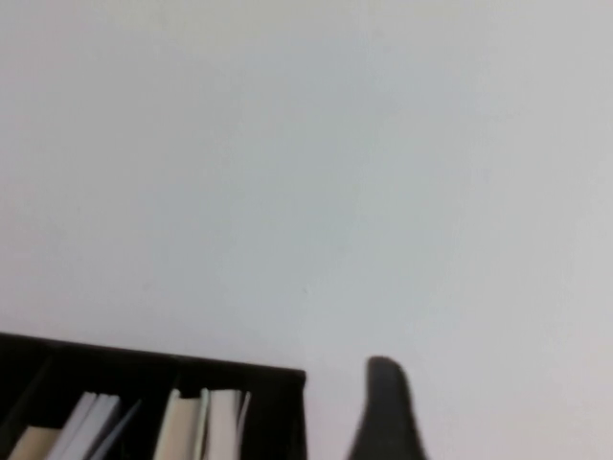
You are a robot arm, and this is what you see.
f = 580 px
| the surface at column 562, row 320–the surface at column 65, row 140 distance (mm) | 322 |
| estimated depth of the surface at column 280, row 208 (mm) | 347 |
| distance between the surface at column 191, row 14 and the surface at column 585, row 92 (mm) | 232 |
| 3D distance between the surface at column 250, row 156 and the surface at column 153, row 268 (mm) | 93 |
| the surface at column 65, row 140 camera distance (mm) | 334 |
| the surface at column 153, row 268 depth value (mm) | 359 |
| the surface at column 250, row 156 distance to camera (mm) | 338 |
